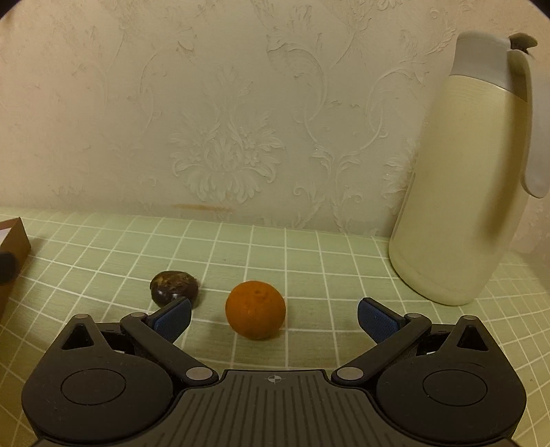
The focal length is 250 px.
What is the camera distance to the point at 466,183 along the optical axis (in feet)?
0.543

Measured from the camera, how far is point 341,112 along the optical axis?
0.845 ft

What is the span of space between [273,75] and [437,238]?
232mm

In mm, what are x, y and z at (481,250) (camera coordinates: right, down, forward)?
(187, 11, 177)

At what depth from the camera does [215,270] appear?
0.241 meters

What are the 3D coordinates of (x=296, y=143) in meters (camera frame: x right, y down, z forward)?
(0.025, -0.107, 0.280)

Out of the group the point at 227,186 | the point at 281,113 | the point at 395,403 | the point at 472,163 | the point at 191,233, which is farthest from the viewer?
the point at 227,186

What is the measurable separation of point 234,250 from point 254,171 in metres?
0.100

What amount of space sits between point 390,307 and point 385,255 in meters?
0.083

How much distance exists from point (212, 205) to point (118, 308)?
18.1 cm

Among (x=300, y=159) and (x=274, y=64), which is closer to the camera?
(x=274, y=64)

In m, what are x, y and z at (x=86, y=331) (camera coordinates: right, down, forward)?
(-0.065, 0.032, 0.067)

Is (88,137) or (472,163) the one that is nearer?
(472,163)

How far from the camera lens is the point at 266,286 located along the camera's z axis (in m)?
0.184

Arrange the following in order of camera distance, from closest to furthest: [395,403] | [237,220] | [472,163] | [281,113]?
[395,403] → [472,163] → [281,113] → [237,220]

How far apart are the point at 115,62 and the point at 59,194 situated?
23.6cm

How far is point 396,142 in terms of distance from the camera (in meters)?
0.270

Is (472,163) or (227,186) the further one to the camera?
(227,186)

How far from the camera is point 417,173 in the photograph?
225 mm

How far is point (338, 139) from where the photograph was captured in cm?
27.4

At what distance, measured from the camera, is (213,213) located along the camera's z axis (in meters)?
0.332

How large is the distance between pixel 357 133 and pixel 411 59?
0.395 feet

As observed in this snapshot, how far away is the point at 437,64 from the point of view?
8.23 inches
